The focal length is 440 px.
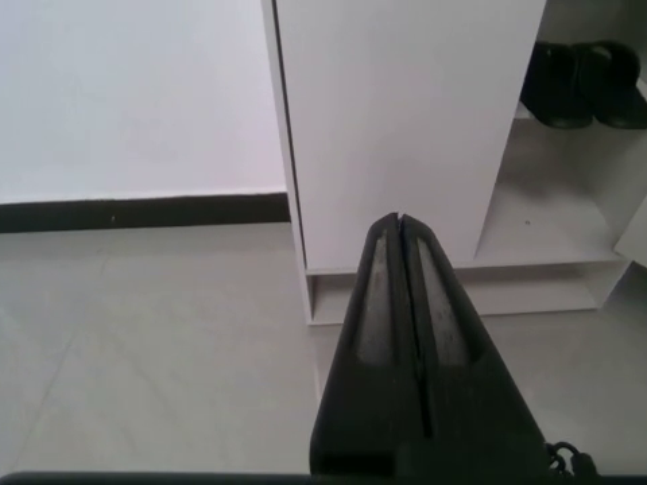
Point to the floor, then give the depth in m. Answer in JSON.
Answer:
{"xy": [111, 352], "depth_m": 0.609}

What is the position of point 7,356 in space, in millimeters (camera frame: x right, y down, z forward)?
(-417, 151, 613)

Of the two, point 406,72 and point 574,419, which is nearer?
point 406,72

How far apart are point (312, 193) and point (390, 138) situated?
0.319 ft

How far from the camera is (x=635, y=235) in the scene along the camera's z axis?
0.491m

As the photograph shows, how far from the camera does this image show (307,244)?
50.0 cm

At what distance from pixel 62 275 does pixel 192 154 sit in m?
0.272

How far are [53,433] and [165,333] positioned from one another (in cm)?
16.4

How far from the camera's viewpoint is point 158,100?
2.034 feet

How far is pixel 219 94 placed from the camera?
61.5cm

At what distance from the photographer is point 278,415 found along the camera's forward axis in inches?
21.23

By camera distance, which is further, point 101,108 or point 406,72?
point 101,108

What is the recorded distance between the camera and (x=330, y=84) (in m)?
0.370

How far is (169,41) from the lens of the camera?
1.872 feet

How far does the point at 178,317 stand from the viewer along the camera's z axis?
64.2cm

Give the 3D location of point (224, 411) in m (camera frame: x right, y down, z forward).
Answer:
(-0.121, 0.208, 0.547)

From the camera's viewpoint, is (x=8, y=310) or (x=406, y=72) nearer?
(x=406, y=72)

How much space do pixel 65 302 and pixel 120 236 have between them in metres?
0.134
